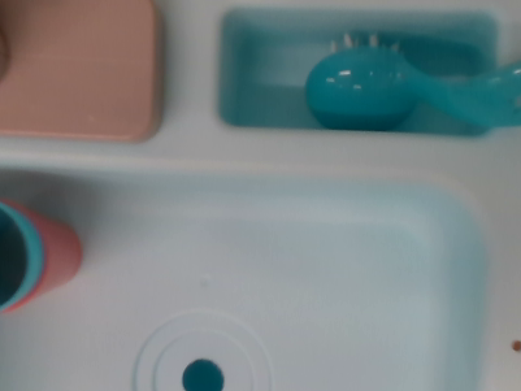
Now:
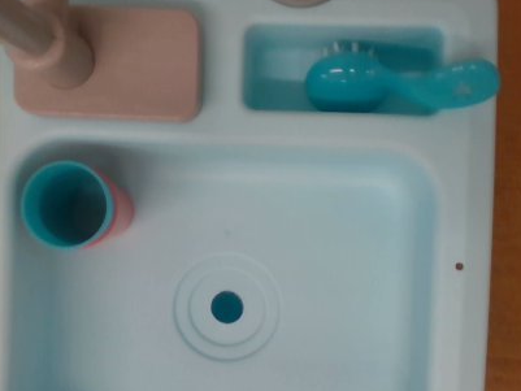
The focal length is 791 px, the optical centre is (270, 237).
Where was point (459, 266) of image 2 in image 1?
[517, 346]
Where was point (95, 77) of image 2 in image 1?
[11, 79]
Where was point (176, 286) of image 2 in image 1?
[135, 352]
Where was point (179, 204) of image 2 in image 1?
[141, 246]
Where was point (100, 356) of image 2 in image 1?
out of view
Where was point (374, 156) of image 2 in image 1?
[399, 189]
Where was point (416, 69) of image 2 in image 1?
[455, 71]
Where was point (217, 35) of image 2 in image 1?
[184, 23]
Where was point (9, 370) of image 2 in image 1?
out of view
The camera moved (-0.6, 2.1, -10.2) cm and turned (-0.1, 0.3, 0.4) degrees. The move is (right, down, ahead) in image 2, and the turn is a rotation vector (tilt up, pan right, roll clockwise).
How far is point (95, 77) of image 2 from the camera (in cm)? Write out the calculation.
Match in image 1: (11, 79)
Lens distortion: small
With the camera's turn undone = (11, 79) rotated by (0.1, -0.3, -0.4) degrees = (5, 79)
Parallax in x = 5 - 95 = -90 px
Pixels from centre = 5 - 270 = -265 px
Depth = (focal length · move right - pixels from centre · move ahead) / parallax = (791 · (-0.6) - (-265) · (-10.2)) / (-90) = (-474.6 - 2703) / (-90) = -3177.6 / (-90) = 35.3 cm
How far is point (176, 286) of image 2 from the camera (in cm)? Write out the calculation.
Match in image 1: (135, 352)
Lens distortion: small
With the camera's turn undone = (135, 352) rotated by (0.1, -0.3, -0.4) degrees = (132, 352)
Parallax in y = 352 - 286 = 66 px
Pixels from centre = 352 - 237 = 115 px
Depth = (focal length · move down - pixels from centre · move ahead) / parallax = (791 · 2.1 - 115 · (-10.2)) / 66 = (1661.1 - (-1173)) / 66 = 2834.1 / 66 = 42.9 cm
